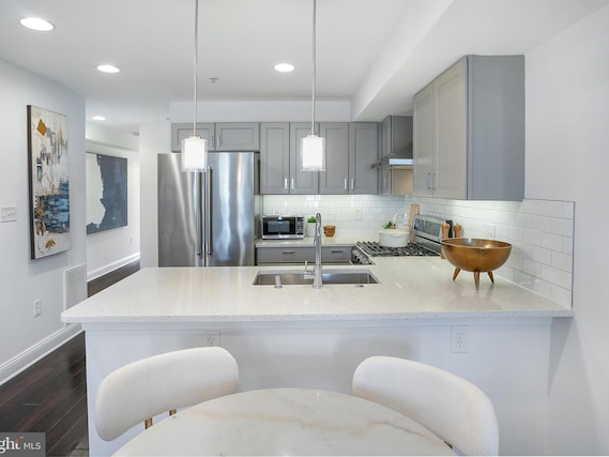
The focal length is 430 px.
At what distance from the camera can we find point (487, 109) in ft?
7.45

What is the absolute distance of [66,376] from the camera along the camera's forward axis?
3356mm

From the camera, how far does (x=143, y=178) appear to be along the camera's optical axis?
5.84 m

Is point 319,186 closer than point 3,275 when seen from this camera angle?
No

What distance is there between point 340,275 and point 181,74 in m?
2.16

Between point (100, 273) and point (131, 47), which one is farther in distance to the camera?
point (100, 273)

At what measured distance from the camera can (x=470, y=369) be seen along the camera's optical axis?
201 centimetres

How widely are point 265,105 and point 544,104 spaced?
3.06 metres

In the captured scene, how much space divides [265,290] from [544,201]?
1446mm

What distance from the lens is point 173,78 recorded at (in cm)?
374

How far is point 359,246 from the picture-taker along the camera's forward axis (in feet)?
13.5

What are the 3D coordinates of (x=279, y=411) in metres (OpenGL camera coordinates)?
(-0.07, -0.52, -1.25)

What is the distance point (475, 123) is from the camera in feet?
7.46

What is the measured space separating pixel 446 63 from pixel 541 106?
1.86 ft

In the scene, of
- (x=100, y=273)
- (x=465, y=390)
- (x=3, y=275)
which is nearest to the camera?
(x=465, y=390)

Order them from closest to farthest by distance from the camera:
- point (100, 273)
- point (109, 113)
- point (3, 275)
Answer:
point (3, 275), point (109, 113), point (100, 273)

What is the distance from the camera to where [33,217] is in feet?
11.8

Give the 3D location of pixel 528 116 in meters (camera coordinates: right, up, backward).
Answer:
(1.16, 0.58, -2.23)

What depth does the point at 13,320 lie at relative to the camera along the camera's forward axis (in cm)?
340

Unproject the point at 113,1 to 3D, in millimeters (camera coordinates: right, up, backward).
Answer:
(-990, 1180, -2279)

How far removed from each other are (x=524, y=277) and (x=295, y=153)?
112 inches

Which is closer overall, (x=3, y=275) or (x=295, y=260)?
(x=3, y=275)

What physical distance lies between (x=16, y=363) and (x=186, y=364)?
2686mm
